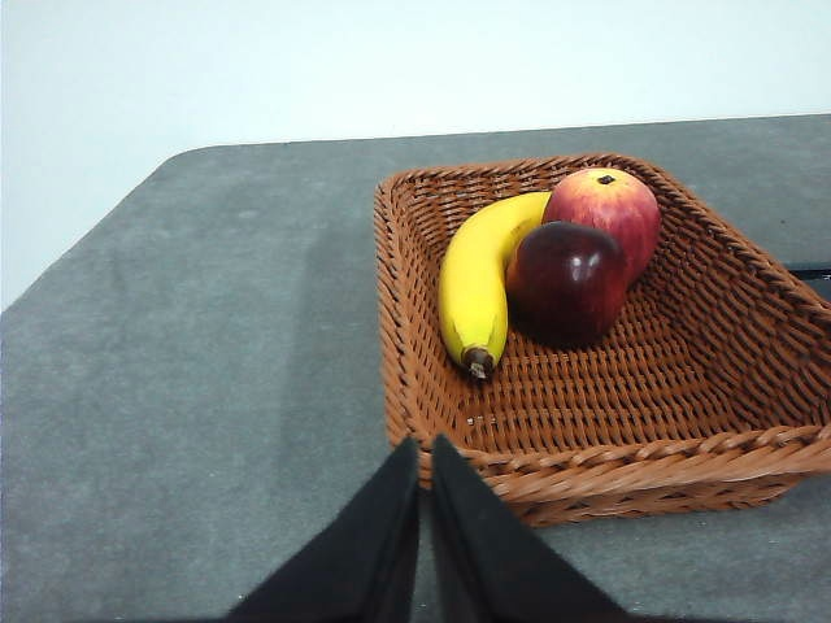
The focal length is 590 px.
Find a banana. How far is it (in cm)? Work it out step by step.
Location: (471, 275)
Endpoints: (441, 263), (504, 282)
Apparent span = √((504 - 441)² + (282 - 263)²) = 66 px
True span ≈ 3.8 cm
Distance from the camera = focal length × true span / apparent span = 590 × 3.8 / 66 = 34.0 cm
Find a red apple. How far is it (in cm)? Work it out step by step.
Location: (607, 200)
Endpoints: (562, 179), (655, 248)
Apparent span = √((655 - 562)² + (248 - 179)²) = 116 px
True span ≈ 6.8 cm
Distance from the camera = focal length × true span / apparent span = 590 × 6.8 / 116 = 34.6 cm
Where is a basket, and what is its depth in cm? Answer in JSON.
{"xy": [696, 409], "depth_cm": 28.2}
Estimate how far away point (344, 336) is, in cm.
36.3
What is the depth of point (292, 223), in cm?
51.2
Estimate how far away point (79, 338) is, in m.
0.375
